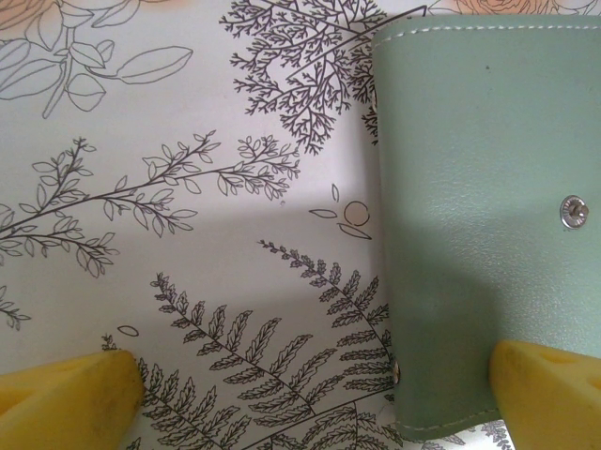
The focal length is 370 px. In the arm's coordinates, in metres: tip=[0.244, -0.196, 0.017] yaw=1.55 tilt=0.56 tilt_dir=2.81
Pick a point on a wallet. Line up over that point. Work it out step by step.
Wallet: at (489, 102)
Where the gripper would land: (306, 352)
Gap right in the image ≈ 0.043 m
Gap up in the image ≈ 0.064 m
Image right, in the arm's axes = (cos(yaw), sin(yaw)) = (cos(1.55), sin(1.55)) = (0.021, 1.000)
Image up, in the arm's axes = (-sin(yaw), cos(yaw)) = (-1.000, 0.021)
Move = gap right · image right + gap up · image up = 0.043 · (0.021, 1.000) + 0.064 · (-1.000, 0.021) = (-0.063, 0.044) m
Target = tip + move = (0.244, -0.196) + (-0.063, 0.044) = (0.181, -0.152) m
Length of the move = √((-0.063)² + 0.044²) = 0.077 m
Lined up before the move (within 0.02 m)? 0.077 ≥ 0.02, so no
